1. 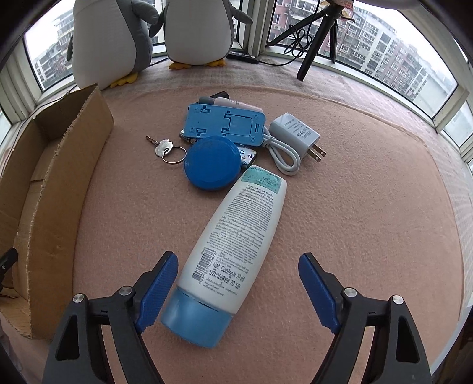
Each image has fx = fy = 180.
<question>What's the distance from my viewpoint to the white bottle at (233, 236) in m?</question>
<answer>Around 0.116 m.</answer>
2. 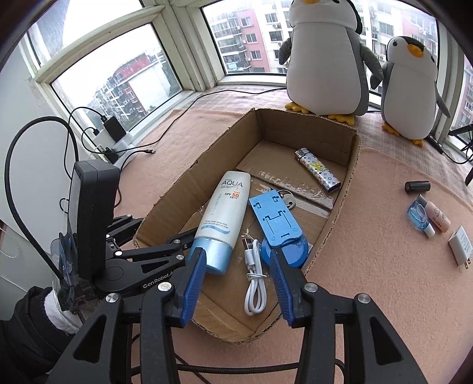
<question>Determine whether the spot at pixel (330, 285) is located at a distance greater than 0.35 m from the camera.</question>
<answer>No</answer>
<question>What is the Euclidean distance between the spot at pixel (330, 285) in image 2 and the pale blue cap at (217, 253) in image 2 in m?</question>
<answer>Close to 0.124 m.</answer>
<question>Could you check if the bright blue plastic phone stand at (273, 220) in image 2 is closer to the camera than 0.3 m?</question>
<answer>Yes</answer>
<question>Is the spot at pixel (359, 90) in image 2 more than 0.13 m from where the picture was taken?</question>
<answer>Yes</answer>
